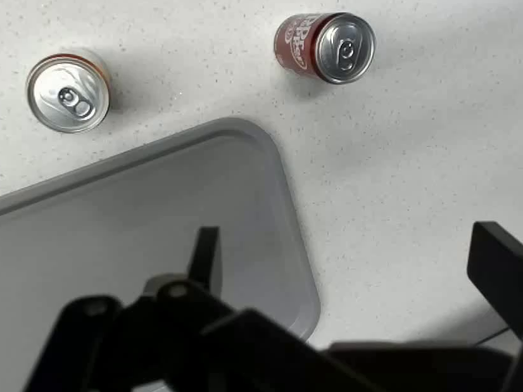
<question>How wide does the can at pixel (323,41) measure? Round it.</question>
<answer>Looks like 5cm.</answer>
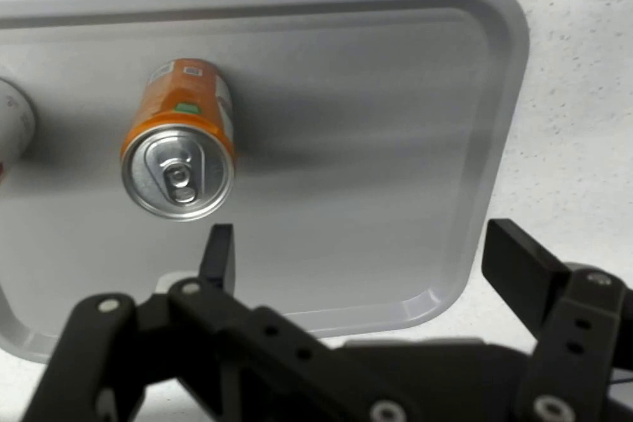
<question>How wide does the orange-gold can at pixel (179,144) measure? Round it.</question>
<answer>Looks like 5cm.</answer>
